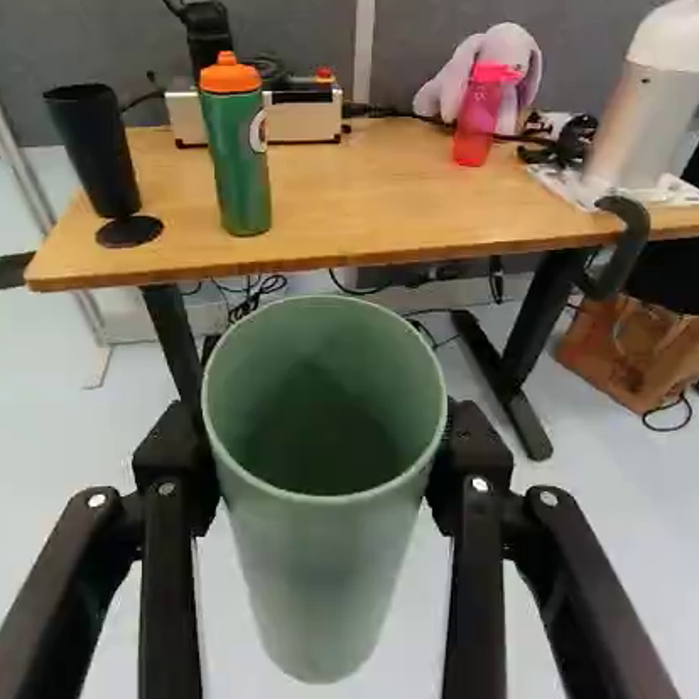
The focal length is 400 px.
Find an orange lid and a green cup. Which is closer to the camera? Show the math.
Orange lid: at (222, 78), depth ≈ 45.4 cm
Green cup: at (323, 390), depth ≈ 16.2 cm
Compare the depths: 16.2 < 45.4
Closer to the camera: green cup
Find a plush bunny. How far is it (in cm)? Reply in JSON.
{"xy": [507, 44], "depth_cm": 78.3}
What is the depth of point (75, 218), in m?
0.611
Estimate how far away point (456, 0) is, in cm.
93.5
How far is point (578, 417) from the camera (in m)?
1.180
